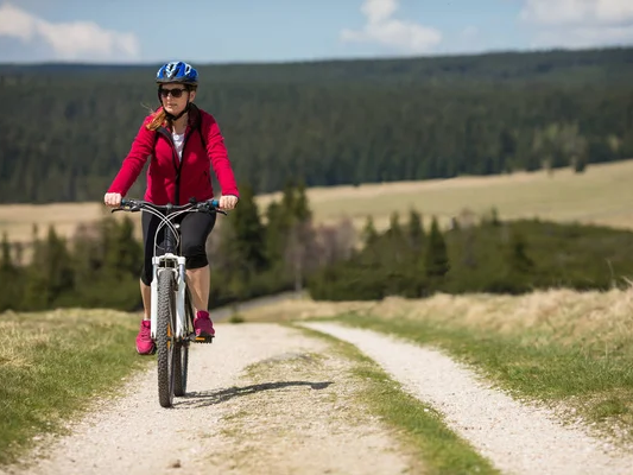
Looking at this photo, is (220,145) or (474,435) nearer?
(474,435)

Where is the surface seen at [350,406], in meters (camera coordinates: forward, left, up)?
(10.54, -0.36, -1.77)

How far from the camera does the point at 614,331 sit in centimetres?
1771

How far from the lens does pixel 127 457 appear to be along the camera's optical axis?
8708mm

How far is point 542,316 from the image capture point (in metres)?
23.6

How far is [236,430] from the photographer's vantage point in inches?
376

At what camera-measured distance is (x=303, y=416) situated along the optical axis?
10.1 metres

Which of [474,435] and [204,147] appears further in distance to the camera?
[204,147]

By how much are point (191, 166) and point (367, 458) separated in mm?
4519

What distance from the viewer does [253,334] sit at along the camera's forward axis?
81.6 feet

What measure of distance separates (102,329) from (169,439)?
12.3 meters

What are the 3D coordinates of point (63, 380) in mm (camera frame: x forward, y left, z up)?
(12493, 3122, -1766)

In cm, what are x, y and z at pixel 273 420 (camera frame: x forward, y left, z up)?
(994, 42, -180)

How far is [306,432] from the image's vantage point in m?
9.24

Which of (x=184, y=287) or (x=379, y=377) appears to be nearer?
(x=184, y=287)

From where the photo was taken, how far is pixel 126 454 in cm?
886

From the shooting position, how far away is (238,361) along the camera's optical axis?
1618 centimetres

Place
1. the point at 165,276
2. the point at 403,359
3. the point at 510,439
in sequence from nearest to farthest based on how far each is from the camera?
the point at 510,439
the point at 165,276
the point at 403,359

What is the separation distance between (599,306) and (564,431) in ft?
38.8

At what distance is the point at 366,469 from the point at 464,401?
4275 mm

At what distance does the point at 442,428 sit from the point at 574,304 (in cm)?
1462

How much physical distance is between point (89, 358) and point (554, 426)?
25.2ft

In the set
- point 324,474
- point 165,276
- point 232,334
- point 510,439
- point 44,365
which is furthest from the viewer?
point 232,334
